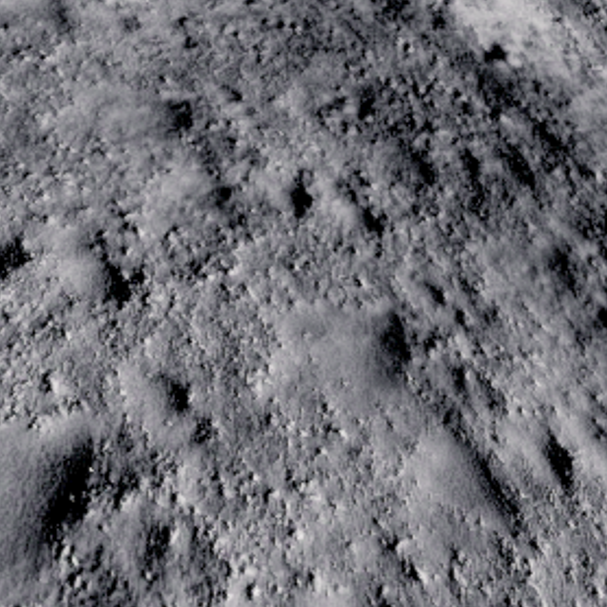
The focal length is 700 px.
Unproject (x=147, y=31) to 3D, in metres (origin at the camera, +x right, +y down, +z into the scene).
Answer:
(-2.44, -4.17, 10.46)

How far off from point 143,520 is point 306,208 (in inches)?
200

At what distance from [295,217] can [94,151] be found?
2564 millimetres

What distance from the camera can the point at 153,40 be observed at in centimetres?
1037

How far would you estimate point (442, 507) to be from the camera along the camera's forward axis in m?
6.41

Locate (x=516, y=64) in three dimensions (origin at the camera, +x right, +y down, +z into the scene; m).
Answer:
(4.45, -5.24, 16.60)

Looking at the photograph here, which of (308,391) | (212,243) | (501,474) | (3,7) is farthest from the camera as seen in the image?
(3,7)

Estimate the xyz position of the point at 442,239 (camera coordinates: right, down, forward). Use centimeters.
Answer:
(175, -87, 1001)

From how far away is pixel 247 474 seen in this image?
18.5 feet

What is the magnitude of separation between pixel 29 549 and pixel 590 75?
1776 centimetres

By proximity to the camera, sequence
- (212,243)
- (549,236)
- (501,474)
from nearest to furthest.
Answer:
1. (501,474)
2. (212,243)
3. (549,236)

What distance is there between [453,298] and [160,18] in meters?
6.35

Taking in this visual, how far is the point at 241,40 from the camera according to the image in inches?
461

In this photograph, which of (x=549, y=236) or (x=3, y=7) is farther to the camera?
(x=549, y=236)

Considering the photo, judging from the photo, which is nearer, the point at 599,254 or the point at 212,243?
the point at 212,243

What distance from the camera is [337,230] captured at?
8.97 meters

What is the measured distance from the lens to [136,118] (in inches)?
340

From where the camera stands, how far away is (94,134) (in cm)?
802

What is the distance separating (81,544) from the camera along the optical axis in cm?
451

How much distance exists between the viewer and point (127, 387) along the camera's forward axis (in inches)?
223

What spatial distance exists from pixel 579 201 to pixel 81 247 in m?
9.09

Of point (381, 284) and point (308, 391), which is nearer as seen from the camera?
point (308, 391)

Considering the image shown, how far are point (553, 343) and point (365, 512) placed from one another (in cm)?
441
